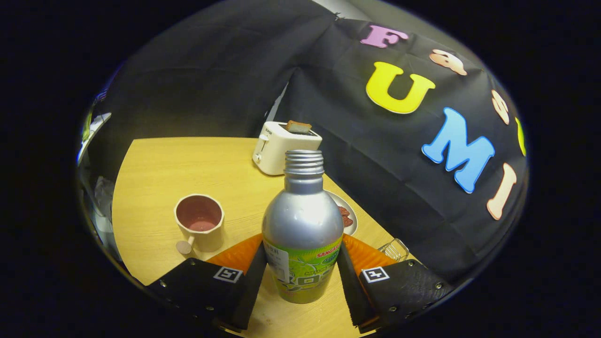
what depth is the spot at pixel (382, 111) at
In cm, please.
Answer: 53.0 centimeters
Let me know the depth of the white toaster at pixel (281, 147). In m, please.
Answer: 0.439 meters
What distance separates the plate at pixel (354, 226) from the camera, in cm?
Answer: 38.1 centimeters
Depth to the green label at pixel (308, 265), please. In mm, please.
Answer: 92 millimeters
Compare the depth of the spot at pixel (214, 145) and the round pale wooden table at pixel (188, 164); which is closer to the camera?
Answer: the round pale wooden table at pixel (188, 164)
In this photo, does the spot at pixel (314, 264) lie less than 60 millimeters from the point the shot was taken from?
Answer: no
